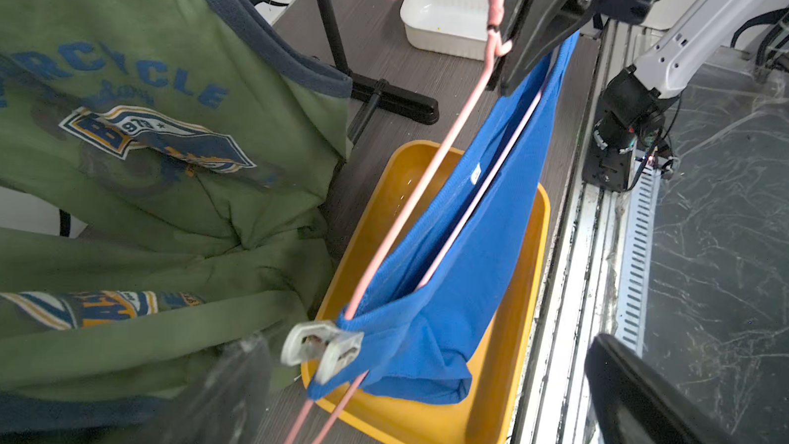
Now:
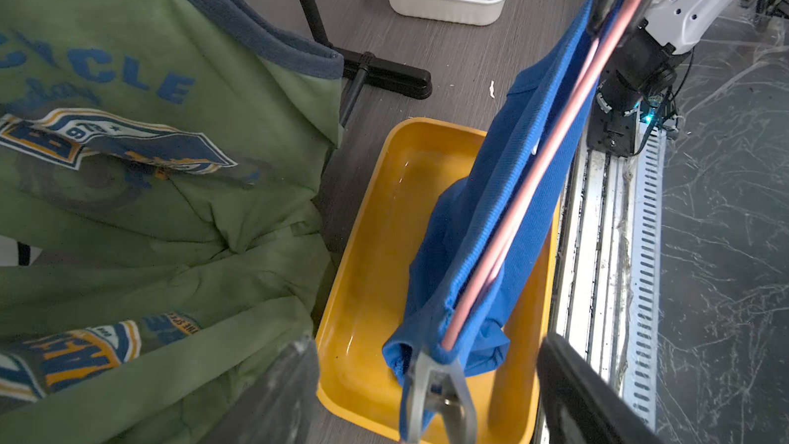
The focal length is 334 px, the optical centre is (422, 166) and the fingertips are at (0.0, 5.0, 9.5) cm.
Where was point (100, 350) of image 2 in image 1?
[125, 309]
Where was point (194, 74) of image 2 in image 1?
[229, 85]
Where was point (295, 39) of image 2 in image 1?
[313, 62]
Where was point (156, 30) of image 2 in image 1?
[204, 49]
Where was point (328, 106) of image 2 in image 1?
[337, 121]
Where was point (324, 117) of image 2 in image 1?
[333, 131]
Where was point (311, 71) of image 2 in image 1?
[323, 90]
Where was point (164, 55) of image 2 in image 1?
[207, 69]
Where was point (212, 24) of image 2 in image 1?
[247, 46]
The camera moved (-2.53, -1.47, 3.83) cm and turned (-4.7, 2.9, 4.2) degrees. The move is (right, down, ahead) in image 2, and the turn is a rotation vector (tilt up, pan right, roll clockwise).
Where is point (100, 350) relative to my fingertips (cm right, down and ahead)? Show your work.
Match in image 1: (125, 309)
Lens distortion: small
Corrected for the turn = (125, 309) rotated by (4.7, -2.9, -4.2) degrees = (115, 305)
Disparity in y = 305 - 350 = -45 px
Pixels from centre = 305 - 166 = 139 px
Depth = (focal length × move down - pixels from centre × move ahead) / disparity = (334 × (-1.47) - 139 × 3.83) / (-45) = (-490.98 - 532.37) / (-45) = -1023.35 / (-45) = 22.7 cm
Right of the camera ≈ -22.0 cm
Down from the camera ≈ 11.8 cm
From the fingertips = (right, down, depth) - fingertips = (-22.0, 11.8, 22.7) - (0.0, 5.0, 9.5) = (-22.0, 6.8, 13.2) cm
Between the fingers? no
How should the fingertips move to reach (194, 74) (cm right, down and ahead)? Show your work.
Match in image 1: (229, 85)
Lens distortion: small
Corrected for the turn = (229, 85) rotated by (4.7, -2.9, -4.2) degrees = (194, 68)
Disparity in y = 68 - 74 = -6 px, too small to triangulate
Depth by eye ≈ 22.9 cm
Right of the camera ≈ -15.7 cm
Down from the camera ≈ -5.9 cm
From the fingertips = (right, down, depth) - fingertips = (-15.7, -5.9, 22.9) - (0.0, 5.0, 9.5) = (-15.7, -10.9, 13.4) cm
Between the fingers? no
